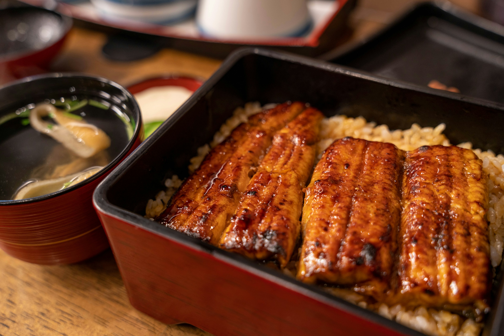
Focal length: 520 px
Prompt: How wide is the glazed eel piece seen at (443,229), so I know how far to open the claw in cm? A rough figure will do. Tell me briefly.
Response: The glazed eel piece seen at (443,229) measures 5 cm across.

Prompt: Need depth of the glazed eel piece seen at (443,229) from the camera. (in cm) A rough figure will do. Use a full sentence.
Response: As far as I can tell, the glazed eel piece seen at (443,229) is 28 cm from the camera.

